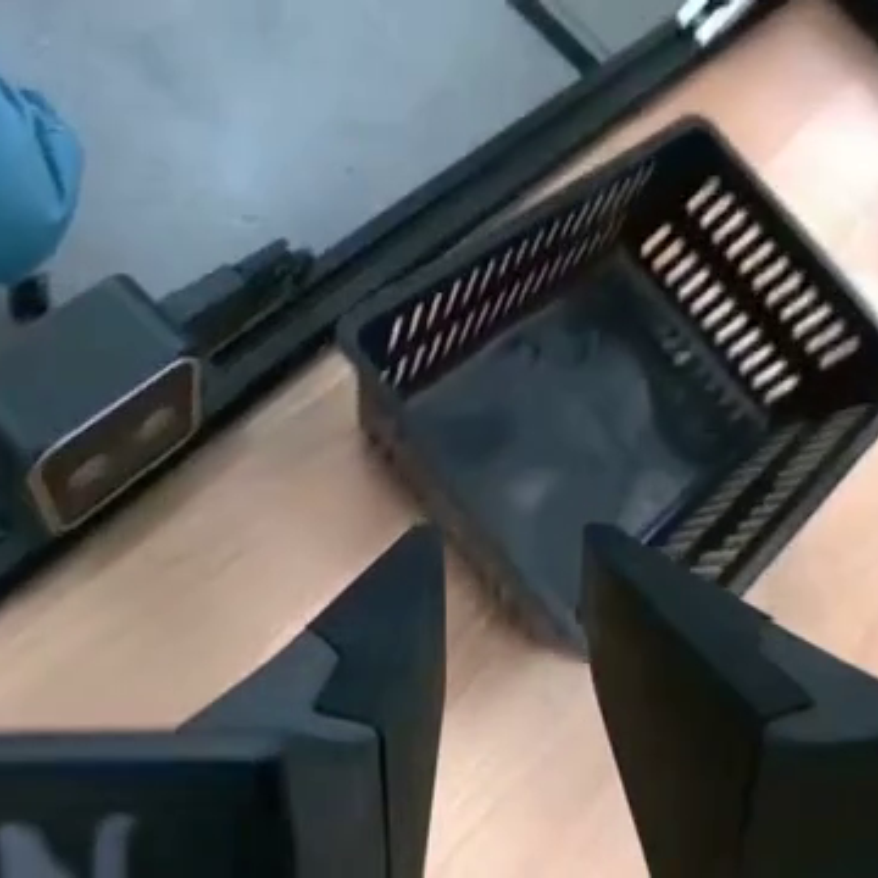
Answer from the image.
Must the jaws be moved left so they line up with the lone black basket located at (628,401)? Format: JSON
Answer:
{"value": false}
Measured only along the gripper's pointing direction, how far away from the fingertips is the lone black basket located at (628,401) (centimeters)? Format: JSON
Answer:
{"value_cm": 16.2}
